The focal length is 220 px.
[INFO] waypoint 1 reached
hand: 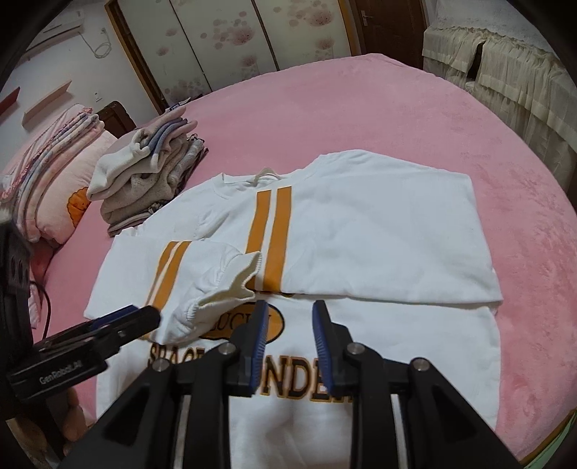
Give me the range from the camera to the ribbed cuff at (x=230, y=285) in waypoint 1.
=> 17.7 cm
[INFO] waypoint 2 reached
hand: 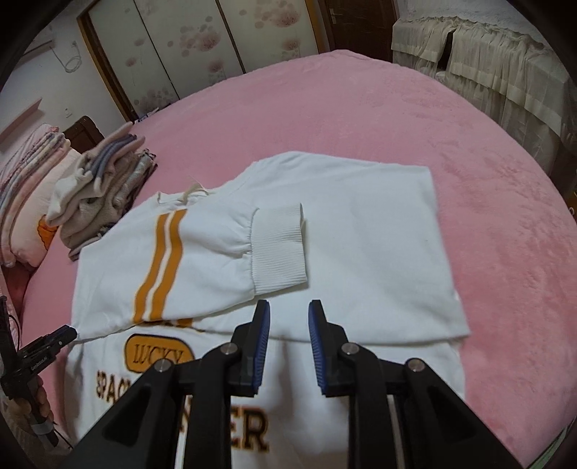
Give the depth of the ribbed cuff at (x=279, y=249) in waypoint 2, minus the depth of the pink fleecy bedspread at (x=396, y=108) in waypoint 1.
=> -18.4 cm
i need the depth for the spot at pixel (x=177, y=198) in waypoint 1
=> 35.7 cm
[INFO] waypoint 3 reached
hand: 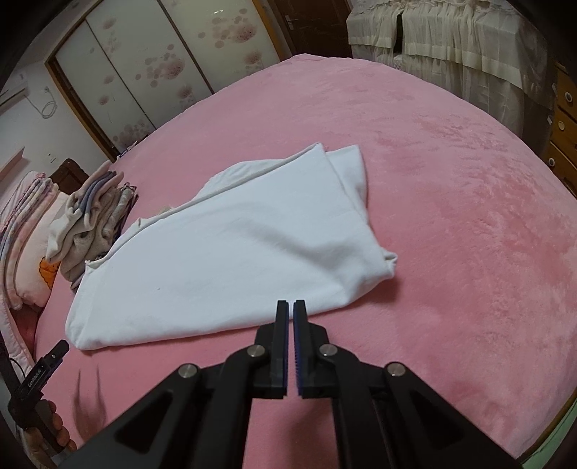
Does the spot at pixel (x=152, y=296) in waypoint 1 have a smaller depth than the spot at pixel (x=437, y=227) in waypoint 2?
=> No
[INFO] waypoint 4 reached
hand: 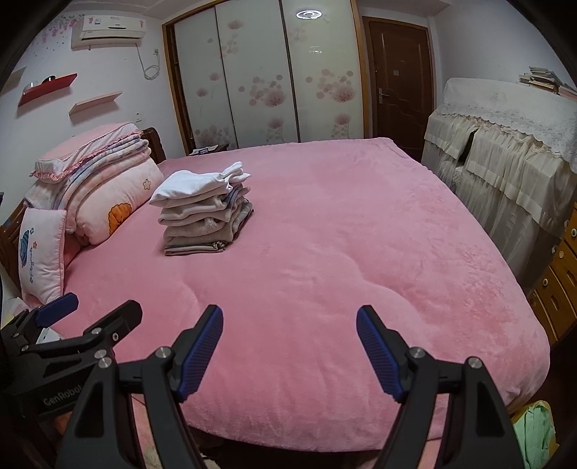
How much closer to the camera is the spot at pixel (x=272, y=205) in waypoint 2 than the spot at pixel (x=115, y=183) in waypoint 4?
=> 56.6 cm
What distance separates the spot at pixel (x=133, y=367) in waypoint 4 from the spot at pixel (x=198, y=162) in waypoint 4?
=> 178.8 cm
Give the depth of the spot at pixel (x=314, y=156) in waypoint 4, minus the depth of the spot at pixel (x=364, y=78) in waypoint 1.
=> 66.1 cm
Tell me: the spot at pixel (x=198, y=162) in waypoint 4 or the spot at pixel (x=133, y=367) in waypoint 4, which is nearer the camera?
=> The spot at pixel (x=133, y=367) in waypoint 4
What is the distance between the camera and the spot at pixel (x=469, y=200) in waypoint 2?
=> 17.3 cm
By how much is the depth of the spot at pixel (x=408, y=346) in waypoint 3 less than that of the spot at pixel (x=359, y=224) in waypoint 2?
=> 6.5 cm
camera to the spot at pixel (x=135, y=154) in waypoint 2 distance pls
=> 38.2 cm
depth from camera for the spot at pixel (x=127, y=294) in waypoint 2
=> 19.8 cm
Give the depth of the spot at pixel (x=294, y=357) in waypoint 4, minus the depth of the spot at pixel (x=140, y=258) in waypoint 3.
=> 6.6 cm
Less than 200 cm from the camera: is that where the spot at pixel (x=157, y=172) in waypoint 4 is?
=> Yes
